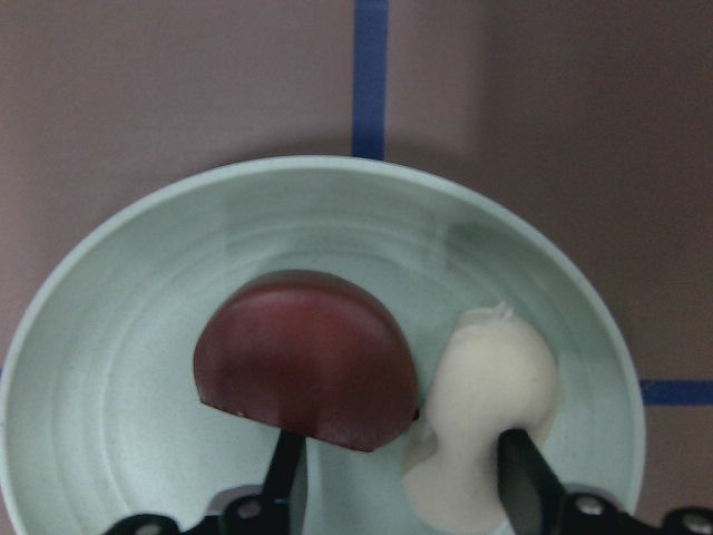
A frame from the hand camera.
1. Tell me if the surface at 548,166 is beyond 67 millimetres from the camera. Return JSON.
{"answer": true}
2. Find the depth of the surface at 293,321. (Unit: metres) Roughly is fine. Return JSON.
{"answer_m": 0.14}
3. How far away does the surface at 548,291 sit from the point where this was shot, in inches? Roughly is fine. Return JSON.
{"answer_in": 6}
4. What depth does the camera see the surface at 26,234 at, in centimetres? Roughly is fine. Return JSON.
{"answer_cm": 16}
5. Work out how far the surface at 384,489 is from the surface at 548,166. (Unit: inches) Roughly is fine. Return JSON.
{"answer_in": 5}
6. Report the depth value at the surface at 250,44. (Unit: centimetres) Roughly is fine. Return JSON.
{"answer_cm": 15}
